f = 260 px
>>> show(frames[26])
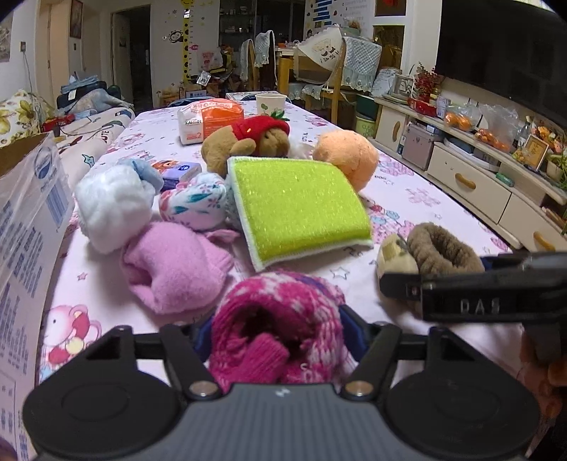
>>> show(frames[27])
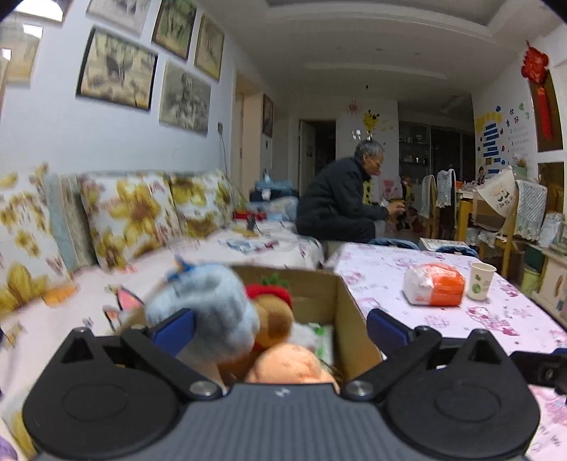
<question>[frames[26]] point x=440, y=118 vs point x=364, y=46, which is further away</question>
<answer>Point x=364, y=46.</answer>
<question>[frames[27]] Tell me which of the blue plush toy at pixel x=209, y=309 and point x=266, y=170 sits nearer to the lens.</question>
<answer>The blue plush toy at pixel x=209, y=309.</answer>
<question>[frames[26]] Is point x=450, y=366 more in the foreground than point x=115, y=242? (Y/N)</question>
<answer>Y.</answer>
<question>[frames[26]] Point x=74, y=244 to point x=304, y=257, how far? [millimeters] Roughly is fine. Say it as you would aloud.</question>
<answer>Two hundred fifteen millimetres.</answer>
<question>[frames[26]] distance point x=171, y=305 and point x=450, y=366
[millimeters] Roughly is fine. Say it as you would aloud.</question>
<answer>One hundred forty-five millimetres.</answer>
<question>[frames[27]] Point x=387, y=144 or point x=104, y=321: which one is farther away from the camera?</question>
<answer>Point x=387, y=144.</answer>
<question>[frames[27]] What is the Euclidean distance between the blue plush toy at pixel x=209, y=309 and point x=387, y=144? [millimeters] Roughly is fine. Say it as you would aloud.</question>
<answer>Four thousand thirty-eight millimetres.</answer>
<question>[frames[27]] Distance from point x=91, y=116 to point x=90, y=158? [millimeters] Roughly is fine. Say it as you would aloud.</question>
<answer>One hundred eighty millimetres.</answer>
